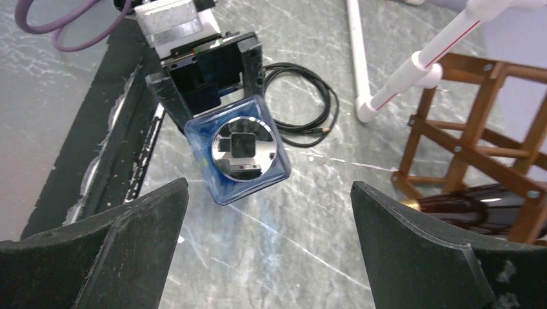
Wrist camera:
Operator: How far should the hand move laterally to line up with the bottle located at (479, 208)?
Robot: Right 0.254 m.
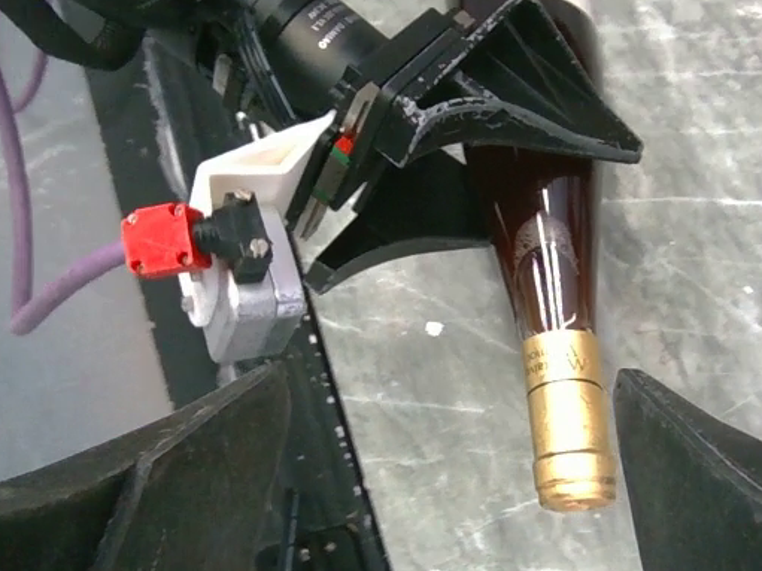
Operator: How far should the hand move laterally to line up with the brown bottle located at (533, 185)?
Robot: Right 0.029 m.
